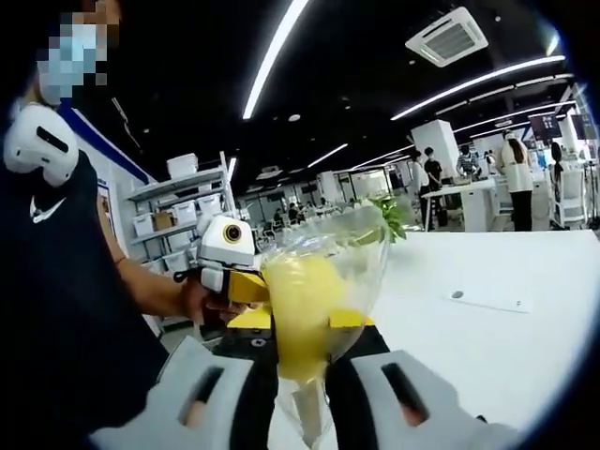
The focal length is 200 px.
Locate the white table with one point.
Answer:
(507, 348)

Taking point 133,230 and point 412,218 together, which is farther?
point 412,218

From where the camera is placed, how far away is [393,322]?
1.418ft

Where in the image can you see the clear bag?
(350, 261)

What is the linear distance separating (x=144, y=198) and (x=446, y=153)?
6.304 meters

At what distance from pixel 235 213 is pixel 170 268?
1064 mm

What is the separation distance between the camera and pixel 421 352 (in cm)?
29.1

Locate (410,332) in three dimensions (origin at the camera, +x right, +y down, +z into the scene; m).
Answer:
(0.262, 0.267, 0.371)

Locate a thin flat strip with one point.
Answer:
[482,299]

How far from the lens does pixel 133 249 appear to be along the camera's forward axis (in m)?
1.744

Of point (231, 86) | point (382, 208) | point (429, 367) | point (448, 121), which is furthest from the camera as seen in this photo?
point (448, 121)

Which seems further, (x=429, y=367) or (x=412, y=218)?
(x=412, y=218)

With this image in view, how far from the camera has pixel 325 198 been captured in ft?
18.604

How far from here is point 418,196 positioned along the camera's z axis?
3.158 metres

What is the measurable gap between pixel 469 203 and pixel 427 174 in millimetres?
1146

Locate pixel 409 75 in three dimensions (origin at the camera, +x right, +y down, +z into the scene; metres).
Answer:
(1.684, -2.296, 2.108)

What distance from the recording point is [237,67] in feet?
5.522

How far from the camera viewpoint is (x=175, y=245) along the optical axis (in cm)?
295.4

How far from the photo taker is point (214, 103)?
2237mm

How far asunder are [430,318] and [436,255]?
431 millimetres
